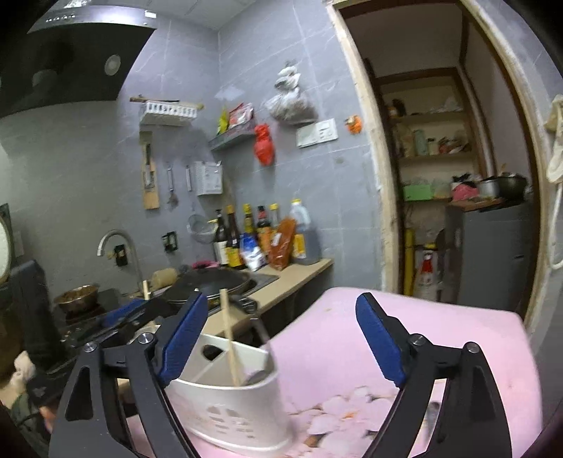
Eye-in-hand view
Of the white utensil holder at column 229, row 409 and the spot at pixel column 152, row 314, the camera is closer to the white utensil holder at column 229, row 409.
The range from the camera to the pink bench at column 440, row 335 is 263 millimeters.
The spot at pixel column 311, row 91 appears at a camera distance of 751 millimeters.
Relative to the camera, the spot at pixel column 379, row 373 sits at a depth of 237 millimeters.
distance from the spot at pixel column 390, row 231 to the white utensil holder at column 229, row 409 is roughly 749 millimeters
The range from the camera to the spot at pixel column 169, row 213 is 861 millimeters.
